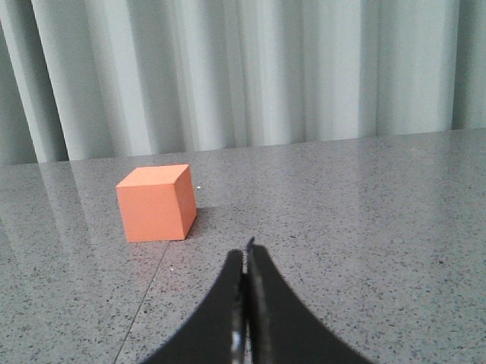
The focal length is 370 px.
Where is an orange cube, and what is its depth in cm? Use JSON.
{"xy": [156, 195], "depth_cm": 37.1}
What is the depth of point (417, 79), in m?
0.670
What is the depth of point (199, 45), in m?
0.651
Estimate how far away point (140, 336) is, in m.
0.257
